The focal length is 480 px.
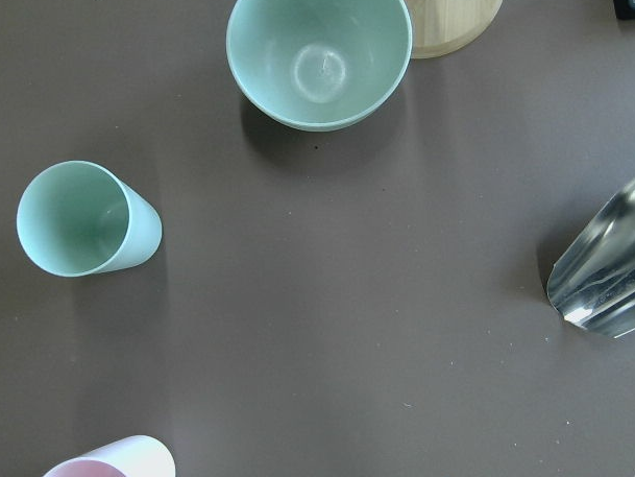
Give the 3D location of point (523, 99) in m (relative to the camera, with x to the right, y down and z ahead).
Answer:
(0.169, -0.114, 0.391)

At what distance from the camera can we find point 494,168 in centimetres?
38.6

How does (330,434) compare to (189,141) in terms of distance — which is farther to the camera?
(189,141)

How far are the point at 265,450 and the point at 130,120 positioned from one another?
289 millimetres

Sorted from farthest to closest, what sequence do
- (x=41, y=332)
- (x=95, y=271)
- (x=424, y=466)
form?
(x=41, y=332)
(x=424, y=466)
(x=95, y=271)

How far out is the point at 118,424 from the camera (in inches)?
15.00

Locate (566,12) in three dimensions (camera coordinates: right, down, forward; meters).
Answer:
(0.208, -0.189, 0.396)

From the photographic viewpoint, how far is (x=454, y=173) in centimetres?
38.7

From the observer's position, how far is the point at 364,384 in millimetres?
373

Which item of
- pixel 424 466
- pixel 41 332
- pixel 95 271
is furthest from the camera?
pixel 41 332

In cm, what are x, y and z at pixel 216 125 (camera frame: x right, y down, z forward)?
(-8.4, -9.4, 40.3)

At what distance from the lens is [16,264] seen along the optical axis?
1.312ft

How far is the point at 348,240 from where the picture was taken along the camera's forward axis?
38.6cm

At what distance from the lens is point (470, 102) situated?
393 mm

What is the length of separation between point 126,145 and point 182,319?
0.153m

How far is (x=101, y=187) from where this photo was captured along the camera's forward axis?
0.363m

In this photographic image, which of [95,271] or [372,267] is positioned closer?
[95,271]

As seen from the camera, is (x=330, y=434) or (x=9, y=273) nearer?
(x=330, y=434)

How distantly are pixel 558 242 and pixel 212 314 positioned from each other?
0.917ft

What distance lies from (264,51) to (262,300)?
19.8 cm

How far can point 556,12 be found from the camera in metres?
0.397

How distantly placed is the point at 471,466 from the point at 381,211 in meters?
0.205

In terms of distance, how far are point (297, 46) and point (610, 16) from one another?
26.2 centimetres
